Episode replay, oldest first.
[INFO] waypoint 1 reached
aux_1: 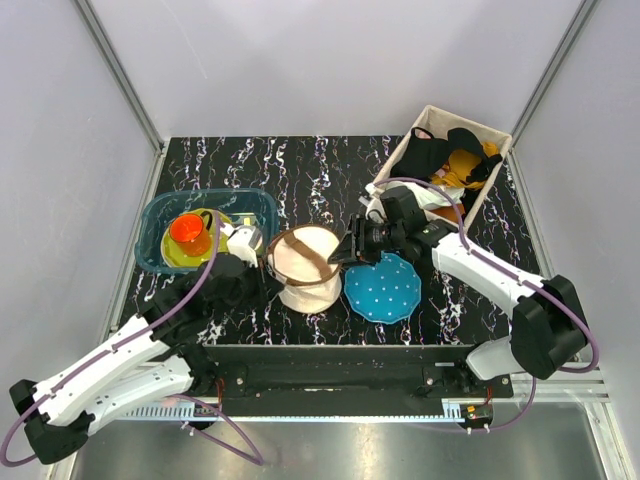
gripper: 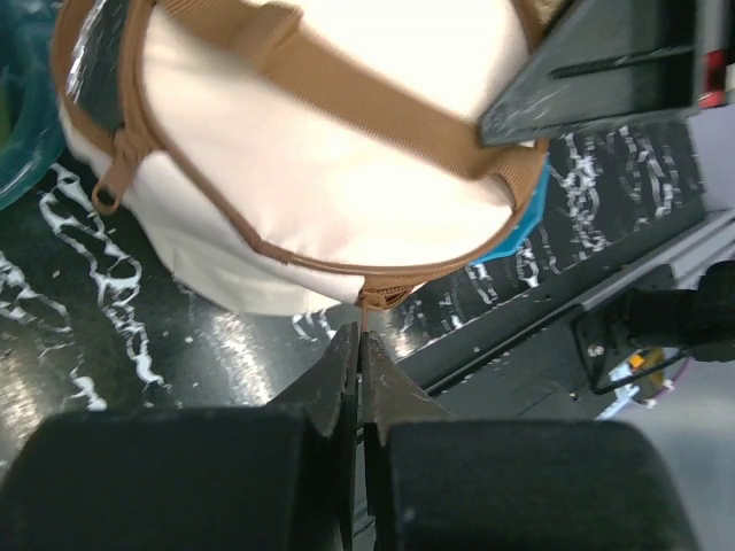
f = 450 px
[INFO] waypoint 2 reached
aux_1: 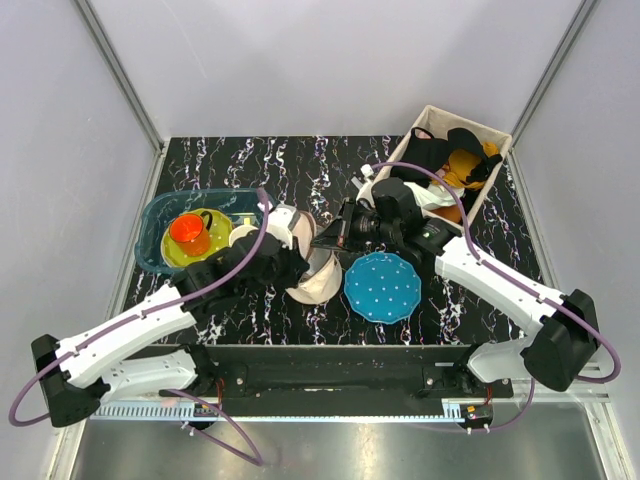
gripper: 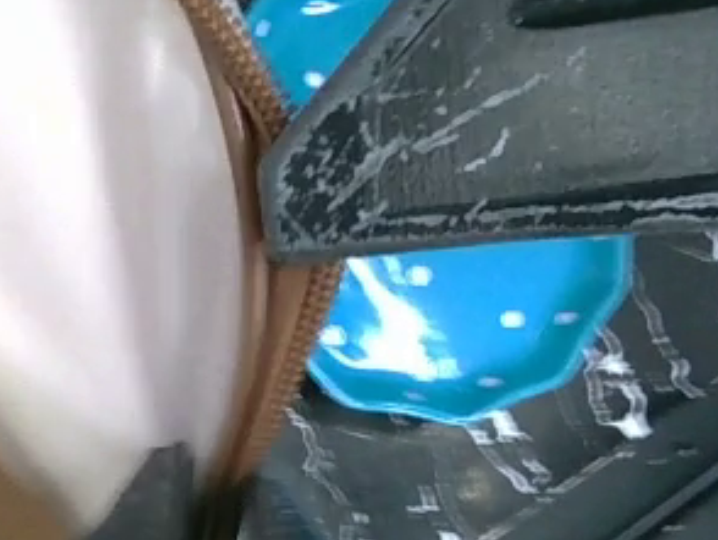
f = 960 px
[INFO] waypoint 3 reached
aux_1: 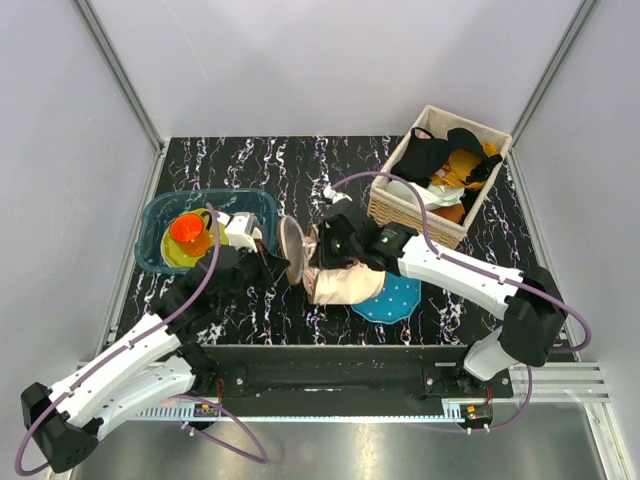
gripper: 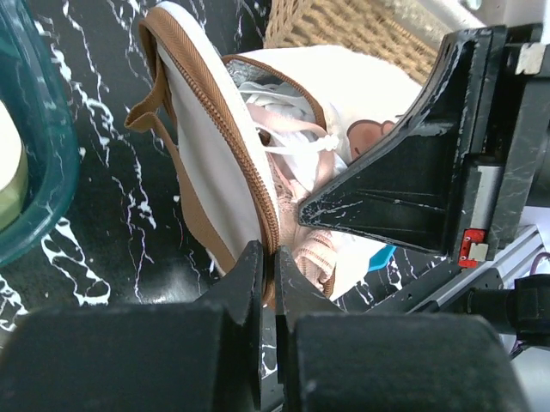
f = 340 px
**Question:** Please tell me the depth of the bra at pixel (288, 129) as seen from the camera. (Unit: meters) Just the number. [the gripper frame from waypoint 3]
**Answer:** 0.190

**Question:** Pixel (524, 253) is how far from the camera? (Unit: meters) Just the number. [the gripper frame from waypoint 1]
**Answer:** 0.446

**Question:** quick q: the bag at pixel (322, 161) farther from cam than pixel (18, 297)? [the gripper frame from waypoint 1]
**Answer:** nope

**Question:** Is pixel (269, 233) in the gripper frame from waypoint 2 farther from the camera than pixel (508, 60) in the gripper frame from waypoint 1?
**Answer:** nope

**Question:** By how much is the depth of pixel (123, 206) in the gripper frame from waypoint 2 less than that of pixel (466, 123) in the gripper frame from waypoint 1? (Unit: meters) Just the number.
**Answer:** 0.051

